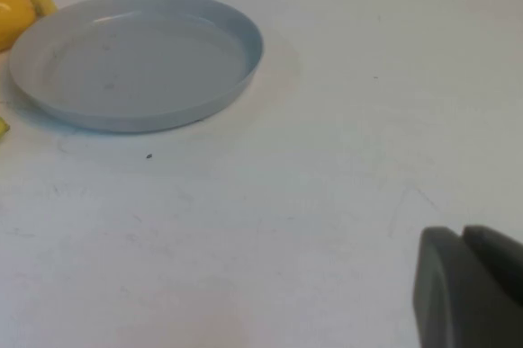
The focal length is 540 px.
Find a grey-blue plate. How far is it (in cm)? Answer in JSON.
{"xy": [140, 57], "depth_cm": 44.9}
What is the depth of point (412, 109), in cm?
40.6
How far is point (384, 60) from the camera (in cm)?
45.8
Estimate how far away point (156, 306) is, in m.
0.275
